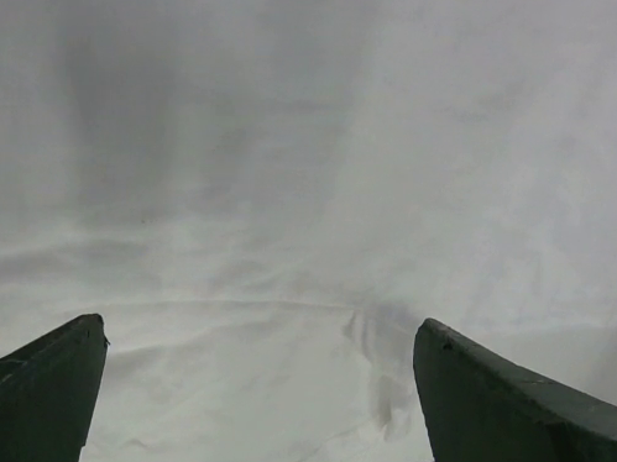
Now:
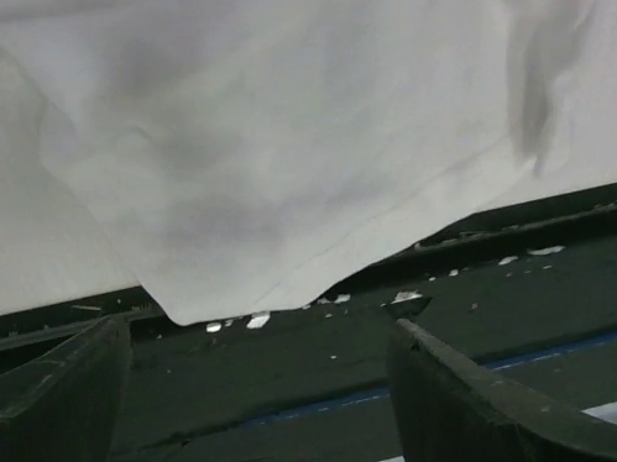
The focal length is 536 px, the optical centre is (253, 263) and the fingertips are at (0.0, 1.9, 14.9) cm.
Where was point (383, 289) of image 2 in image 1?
out of view
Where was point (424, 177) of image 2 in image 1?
[321, 439]
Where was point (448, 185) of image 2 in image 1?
[336, 445]
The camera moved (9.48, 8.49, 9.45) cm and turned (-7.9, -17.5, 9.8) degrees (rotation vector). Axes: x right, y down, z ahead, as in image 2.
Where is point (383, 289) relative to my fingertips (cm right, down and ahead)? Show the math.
In image 1: out of view, so can't triangulate
Depth ≈ 22.0 cm
Right of the camera = (x − centre x) × depth ÷ focal length = (383 − 253) × 22.0 ÷ 536 = 5.3 cm
Down from the camera = (y − centre y) × depth ÷ focal length = (289 − 263) × 22.0 ÷ 536 = 1.1 cm
From the fingertips = (right, down, depth) − fingertips = (5.3, 1.1, 22.0) − (0.0, 1.9, 14.9) = (5.3, -0.8, 7.1) cm
Would the fingertips close on that exact spot? no
